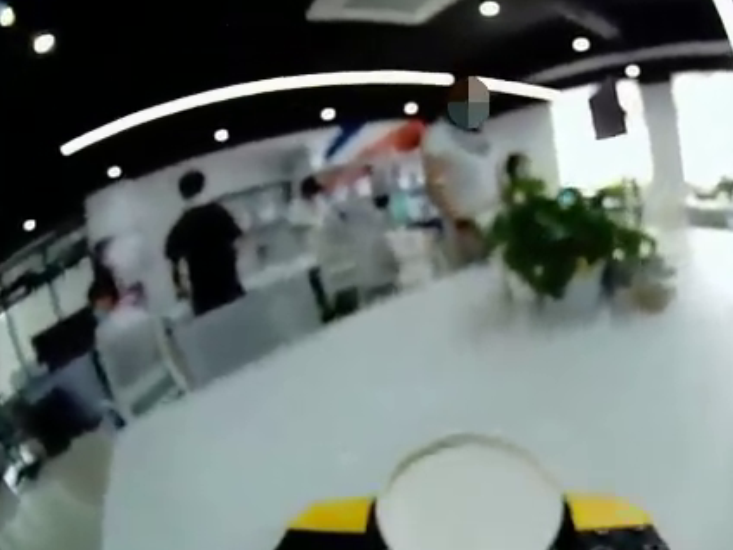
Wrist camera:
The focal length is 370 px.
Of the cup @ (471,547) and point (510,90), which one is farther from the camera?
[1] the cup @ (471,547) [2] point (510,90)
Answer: [2] point (510,90)
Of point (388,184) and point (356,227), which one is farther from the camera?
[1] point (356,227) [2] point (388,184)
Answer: [2] point (388,184)
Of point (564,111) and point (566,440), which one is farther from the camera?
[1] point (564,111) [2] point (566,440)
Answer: [1] point (564,111)
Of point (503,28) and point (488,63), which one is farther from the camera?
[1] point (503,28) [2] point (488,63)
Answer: [2] point (488,63)
